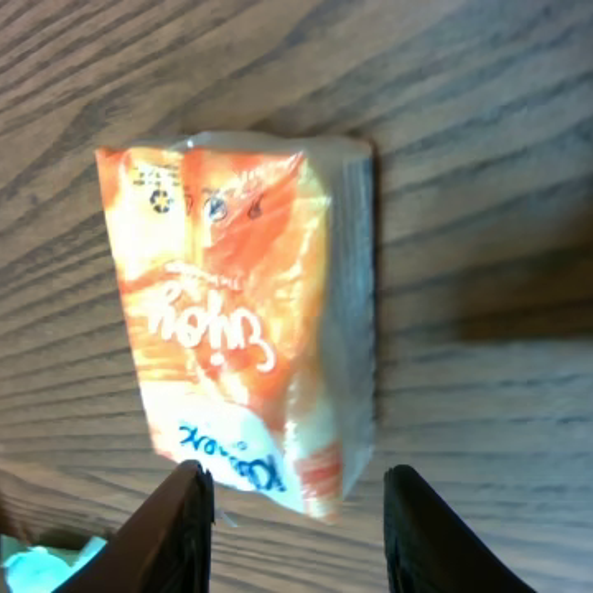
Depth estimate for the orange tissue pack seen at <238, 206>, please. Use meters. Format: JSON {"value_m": 0.095}
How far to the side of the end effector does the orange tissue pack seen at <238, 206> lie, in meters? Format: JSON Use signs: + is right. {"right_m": -0.013}
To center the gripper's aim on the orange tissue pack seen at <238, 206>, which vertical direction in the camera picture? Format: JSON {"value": "up"}
